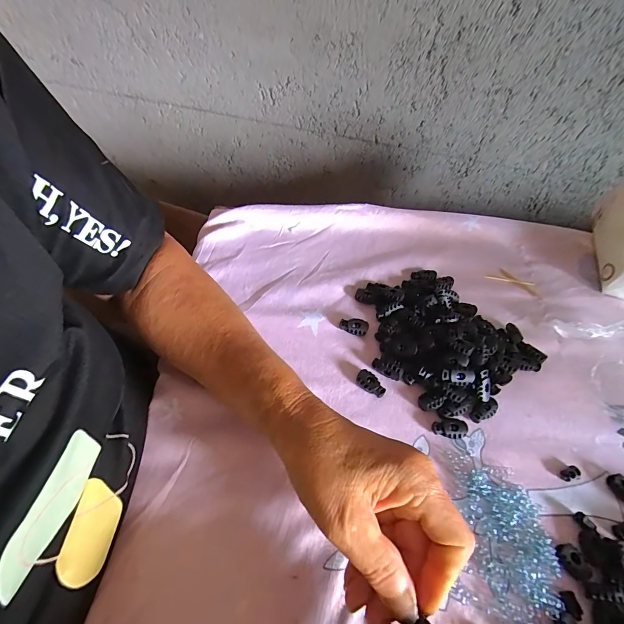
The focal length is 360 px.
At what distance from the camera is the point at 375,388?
32.6 centimetres

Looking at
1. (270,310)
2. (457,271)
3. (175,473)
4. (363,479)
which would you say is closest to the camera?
(363,479)

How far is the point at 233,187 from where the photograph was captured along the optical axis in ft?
2.716

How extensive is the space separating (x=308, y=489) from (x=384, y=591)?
6.4 cm

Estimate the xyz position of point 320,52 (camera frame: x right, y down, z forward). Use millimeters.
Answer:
(14, -418, 582)

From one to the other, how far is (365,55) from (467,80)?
0.568 ft

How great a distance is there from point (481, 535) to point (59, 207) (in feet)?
1.192

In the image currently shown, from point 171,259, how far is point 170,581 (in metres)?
0.235

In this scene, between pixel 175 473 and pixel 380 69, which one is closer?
pixel 175 473

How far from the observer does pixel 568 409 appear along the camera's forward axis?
1.111ft

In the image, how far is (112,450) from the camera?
24.4cm

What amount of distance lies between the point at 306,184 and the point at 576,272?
524mm

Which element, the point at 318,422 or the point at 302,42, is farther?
the point at 302,42

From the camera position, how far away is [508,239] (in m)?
0.463

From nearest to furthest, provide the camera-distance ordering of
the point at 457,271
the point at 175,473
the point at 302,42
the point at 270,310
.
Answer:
the point at 175,473
the point at 270,310
the point at 457,271
the point at 302,42

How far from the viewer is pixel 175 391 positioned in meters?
0.313

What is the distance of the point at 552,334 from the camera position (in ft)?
1.265

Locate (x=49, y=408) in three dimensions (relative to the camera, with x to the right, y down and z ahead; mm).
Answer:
(-137, 50, 188)

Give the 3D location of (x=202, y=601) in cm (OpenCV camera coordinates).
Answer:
(-7.0, 18.5, 23.1)

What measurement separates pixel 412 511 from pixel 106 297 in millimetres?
283

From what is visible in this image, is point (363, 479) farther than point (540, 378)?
No

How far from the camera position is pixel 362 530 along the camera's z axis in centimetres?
19.3

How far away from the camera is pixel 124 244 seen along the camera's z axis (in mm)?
273
